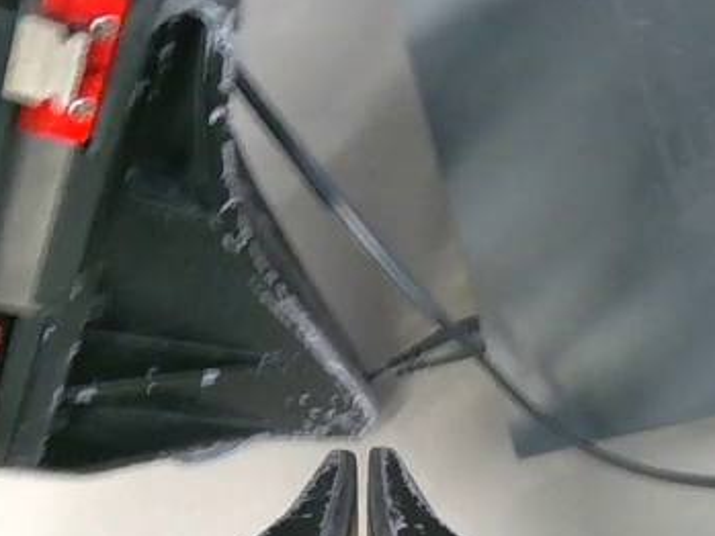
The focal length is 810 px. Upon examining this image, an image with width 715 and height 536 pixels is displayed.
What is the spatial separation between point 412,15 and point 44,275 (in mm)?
106

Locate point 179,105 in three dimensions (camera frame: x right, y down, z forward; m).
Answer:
(-0.024, -0.022, 0.111)

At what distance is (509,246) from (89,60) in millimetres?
106

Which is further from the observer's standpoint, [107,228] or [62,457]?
[62,457]

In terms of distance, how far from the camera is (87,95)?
0.309 ft

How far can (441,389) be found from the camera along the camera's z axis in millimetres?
195

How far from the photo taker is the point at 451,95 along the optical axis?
178 millimetres

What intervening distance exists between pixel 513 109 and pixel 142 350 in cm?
9.1

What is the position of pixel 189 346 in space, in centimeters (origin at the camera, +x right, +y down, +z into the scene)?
(-3.1, 1.5, 14.9)

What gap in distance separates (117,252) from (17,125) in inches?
1.38

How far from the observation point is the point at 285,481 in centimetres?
20.8

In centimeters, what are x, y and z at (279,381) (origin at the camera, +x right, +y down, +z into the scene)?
(-1.6, 2.4, 16.6)

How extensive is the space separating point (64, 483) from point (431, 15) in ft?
0.55

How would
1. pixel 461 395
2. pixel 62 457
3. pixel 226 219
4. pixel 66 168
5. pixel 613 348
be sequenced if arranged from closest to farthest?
1. pixel 66 168
2. pixel 226 219
3. pixel 62 457
4. pixel 613 348
5. pixel 461 395

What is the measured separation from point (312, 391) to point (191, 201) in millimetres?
62

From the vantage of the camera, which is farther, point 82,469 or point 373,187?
point 373,187

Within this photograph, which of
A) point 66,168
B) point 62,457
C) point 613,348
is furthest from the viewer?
point 613,348

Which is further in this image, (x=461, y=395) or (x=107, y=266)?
(x=461, y=395)

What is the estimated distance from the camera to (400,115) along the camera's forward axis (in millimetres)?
205

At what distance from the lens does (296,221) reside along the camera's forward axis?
213mm

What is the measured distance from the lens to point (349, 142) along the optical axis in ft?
0.69

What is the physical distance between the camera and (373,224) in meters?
0.20

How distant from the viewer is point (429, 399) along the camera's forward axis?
19.6 cm
